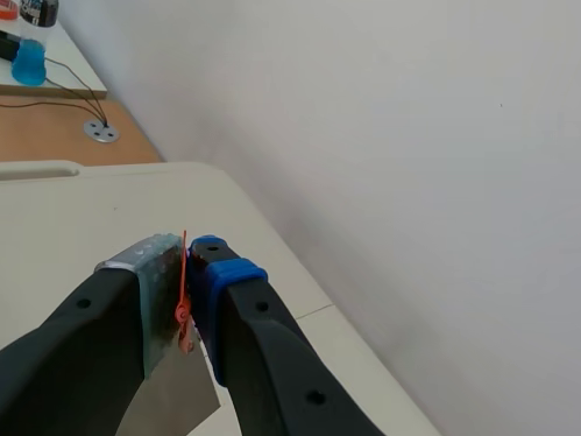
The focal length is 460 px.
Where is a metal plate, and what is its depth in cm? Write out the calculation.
Location: (105, 134)
Endpoints: (84, 127), (118, 137)
Size in pixels = √((118 − 84)² + (137 − 127)²) = 35 px
True size ≈ 7.0 cm
Distance from the camera = focal length × true size / size in pixels = 460 × 7.0 / 35 = 92.0 cm
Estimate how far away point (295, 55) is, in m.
0.70
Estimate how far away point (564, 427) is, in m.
0.51
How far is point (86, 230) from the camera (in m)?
0.47
